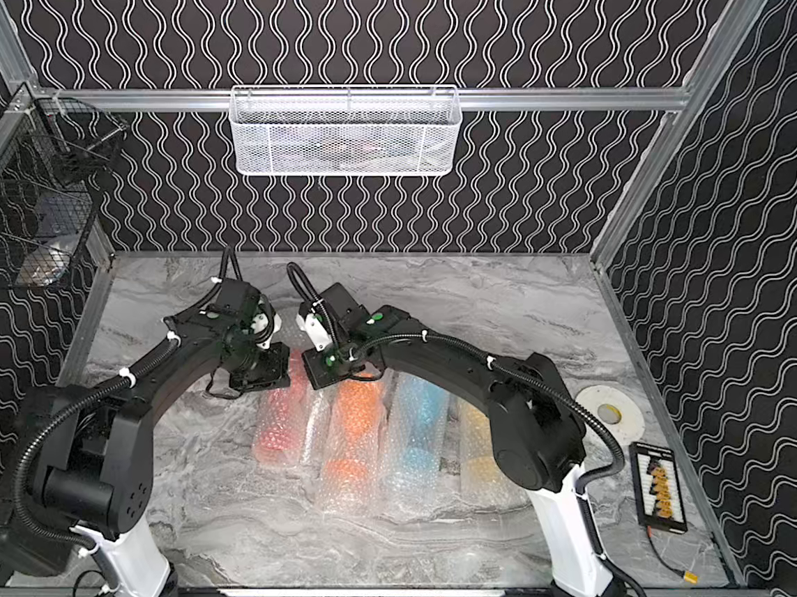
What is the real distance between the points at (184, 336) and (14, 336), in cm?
47.0
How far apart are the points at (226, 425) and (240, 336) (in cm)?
30.3
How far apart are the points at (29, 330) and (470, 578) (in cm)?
87.5
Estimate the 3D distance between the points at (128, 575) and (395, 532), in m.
0.43
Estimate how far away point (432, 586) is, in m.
0.80
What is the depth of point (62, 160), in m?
0.95
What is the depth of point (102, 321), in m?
1.11
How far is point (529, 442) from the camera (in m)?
0.55
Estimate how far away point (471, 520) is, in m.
0.85
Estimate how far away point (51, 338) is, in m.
1.04
